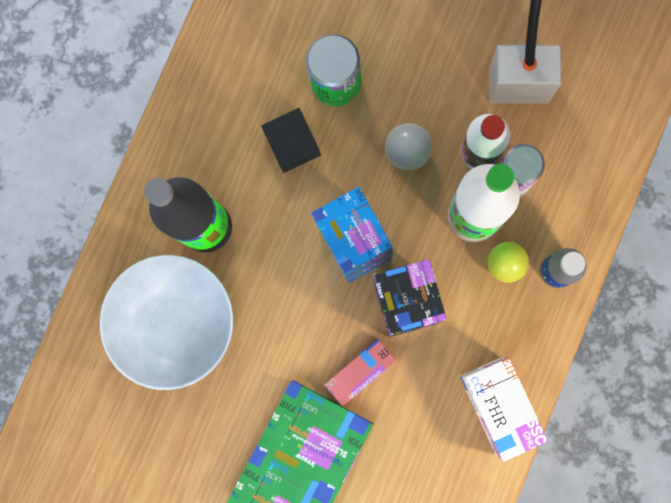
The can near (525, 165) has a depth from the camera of 1.21 m.
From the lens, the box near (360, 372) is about 1.30 m away.
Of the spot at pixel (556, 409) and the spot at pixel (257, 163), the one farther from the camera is the spot at pixel (556, 409).
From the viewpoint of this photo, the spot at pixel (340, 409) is 1.29 m away.
